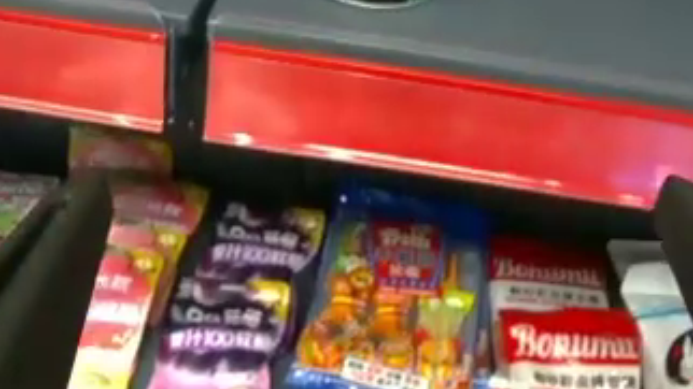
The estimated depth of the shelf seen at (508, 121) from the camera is 27.3 cm.
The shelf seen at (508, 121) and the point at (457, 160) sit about 2.4 cm from each other.
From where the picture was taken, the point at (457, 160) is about 28.0 cm away.
